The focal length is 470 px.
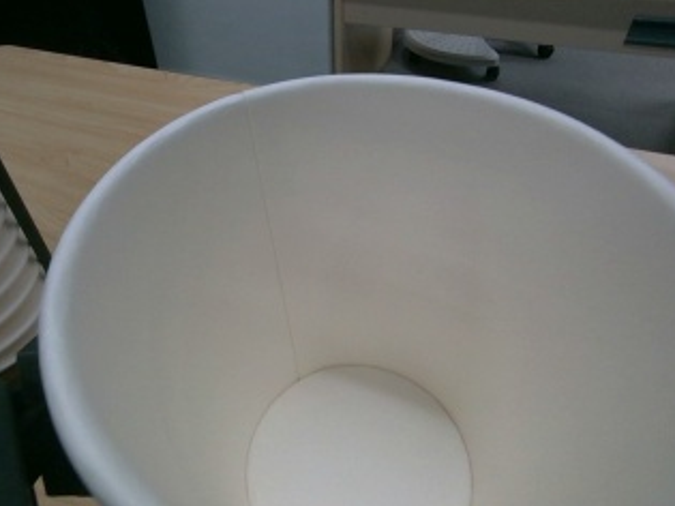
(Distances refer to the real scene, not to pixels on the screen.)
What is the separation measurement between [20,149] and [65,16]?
115.0 centimetres

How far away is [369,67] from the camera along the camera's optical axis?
185.7 cm

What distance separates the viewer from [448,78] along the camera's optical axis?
1.920 m

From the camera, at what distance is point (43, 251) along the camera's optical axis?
227 mm

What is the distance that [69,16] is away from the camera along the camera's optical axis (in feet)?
4.173

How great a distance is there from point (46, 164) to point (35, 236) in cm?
19.3

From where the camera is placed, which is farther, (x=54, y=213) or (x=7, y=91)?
(x=7, y=91)

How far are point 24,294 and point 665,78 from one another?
7.554 ft

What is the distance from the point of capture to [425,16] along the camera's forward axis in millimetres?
1367

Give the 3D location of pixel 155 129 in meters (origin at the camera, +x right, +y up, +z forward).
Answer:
(-0.166, 0.112, 0.415)

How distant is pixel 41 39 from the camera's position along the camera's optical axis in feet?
4.019

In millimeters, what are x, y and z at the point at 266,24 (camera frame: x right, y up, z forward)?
(-238, 766, 1543)

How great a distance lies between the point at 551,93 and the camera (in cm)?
178.2

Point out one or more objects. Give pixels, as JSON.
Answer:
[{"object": "cup", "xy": [399, 305]}]

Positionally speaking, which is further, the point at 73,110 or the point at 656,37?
the point at 656,37

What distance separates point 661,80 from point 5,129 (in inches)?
86.81

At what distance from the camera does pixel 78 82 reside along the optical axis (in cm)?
49.4

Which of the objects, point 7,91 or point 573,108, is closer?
point 7,91
